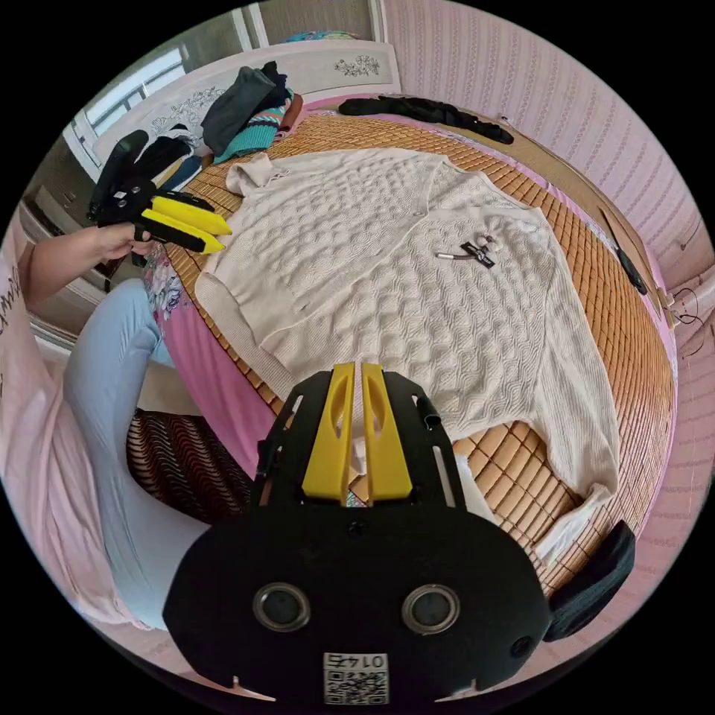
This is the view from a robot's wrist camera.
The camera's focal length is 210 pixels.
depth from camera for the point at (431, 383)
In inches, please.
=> It's roughly 7.8 in from the lens.
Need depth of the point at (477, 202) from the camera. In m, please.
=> 0.278 m, roughly.
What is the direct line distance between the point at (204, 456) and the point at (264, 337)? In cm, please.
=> The distance is about 38.5 cm.
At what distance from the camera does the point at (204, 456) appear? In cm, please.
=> Roughly 37.9 cm.
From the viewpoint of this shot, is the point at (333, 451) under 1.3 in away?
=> No
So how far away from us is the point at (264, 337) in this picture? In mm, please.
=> Approximately 222 mm.
